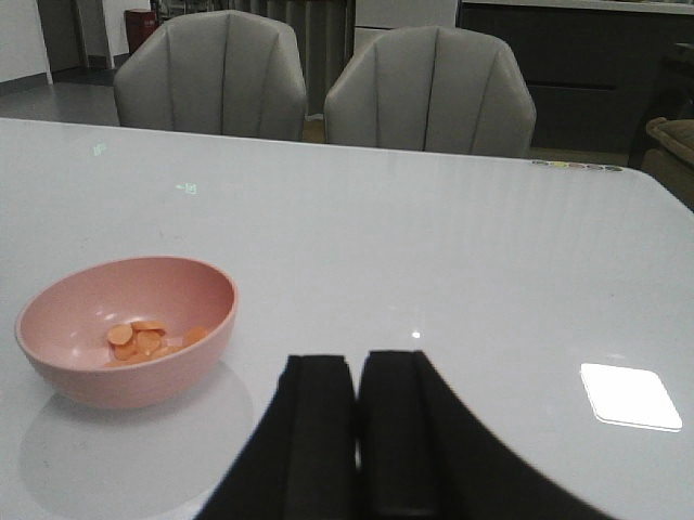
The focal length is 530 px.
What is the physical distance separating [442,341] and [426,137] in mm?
947

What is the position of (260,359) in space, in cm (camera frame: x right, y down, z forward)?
(-6.1, 8.2, 39.1)

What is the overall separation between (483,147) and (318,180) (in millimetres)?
610

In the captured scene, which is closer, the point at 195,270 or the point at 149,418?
the point at 149,418

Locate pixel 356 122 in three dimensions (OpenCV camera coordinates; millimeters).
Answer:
(28, -288, 1237)

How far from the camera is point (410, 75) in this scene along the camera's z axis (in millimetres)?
1263

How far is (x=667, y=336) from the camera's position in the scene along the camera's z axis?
44.0 centimetres

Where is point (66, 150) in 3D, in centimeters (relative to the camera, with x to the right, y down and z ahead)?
(-42.1, -14.8, 81.7)

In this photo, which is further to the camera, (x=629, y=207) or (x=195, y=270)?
(x=629, y=207)

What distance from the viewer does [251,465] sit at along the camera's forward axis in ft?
0.258

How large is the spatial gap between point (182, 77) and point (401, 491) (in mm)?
1419

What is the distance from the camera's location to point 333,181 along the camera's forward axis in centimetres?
74.2

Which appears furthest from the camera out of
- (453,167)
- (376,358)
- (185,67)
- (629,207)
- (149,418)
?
(185,67)

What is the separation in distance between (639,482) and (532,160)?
62.5cm

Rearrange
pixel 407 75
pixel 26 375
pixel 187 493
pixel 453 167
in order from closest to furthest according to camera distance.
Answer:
pixel 187 493 < pixel 26 375 < pixel 453 167 < pixel 407 75

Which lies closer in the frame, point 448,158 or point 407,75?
point 448,158

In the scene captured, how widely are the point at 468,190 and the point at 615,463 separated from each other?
1.507 feet

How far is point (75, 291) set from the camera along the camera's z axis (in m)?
0.367

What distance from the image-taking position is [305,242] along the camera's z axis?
22.43 inches

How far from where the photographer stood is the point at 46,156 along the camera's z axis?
2.583 ft

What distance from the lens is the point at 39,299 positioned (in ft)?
1.133

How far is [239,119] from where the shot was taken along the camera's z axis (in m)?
1.374

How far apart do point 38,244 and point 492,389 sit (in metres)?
0.457
